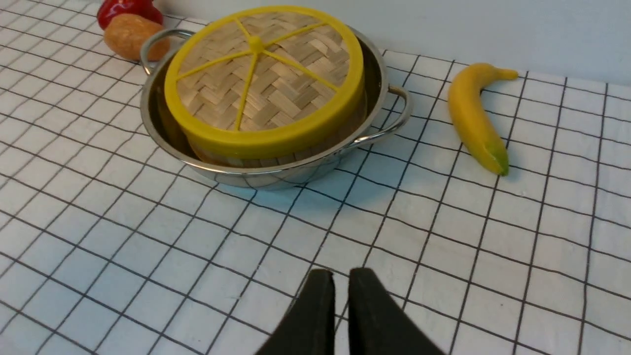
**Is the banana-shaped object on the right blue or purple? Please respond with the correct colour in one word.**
Yellow

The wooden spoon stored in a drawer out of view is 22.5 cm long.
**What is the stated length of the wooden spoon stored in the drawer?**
The wooden spoon is stated to be 22.5 cm long.

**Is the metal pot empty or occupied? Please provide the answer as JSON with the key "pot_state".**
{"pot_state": "occupied"}

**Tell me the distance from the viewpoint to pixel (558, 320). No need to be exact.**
39 cm.

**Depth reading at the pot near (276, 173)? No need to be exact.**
44 cm.

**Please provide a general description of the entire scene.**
A metal pot with two handles rests on a white surface marked with a grid of dark lines, and a round object with a yellow rim and a woven-patterned top sits in it. A yellow banana-shaped object lies to the right, while a red object and an orange-brown object are partly visible at the upper left. The dark tips of a gripper appear at the bottom edge.

